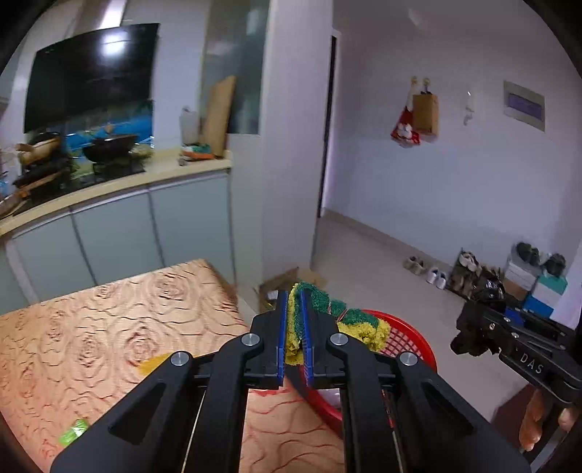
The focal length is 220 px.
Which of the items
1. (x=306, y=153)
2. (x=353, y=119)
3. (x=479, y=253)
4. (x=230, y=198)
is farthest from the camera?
(x=353, y=119)

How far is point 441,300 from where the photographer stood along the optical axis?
1313 mm

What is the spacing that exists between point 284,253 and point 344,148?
1520 mm

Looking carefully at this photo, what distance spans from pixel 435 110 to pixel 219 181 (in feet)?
5.326

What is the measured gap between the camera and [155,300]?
0.324m

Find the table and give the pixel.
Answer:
[91, 327]

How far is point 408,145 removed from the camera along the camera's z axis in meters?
1.557

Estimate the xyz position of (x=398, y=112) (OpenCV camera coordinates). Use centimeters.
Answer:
(91.0, -109.4, 151.0)

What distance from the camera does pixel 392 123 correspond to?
1.590m

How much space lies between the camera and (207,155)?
0.940m

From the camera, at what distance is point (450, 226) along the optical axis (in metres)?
1.479

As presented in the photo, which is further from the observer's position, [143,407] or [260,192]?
[260,192]

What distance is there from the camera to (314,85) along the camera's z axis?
2.459ft

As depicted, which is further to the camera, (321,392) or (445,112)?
(445,112)

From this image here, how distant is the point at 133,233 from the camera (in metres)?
0.776

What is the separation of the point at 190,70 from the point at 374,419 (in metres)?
1.631

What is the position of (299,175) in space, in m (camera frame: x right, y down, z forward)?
(0.039, -0.280, 0.912)

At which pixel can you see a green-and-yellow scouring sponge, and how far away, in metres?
(358, 320), 0.120 metres

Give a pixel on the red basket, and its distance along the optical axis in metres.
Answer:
(407, 338), 0.314 metres

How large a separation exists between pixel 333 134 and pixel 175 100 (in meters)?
1.580
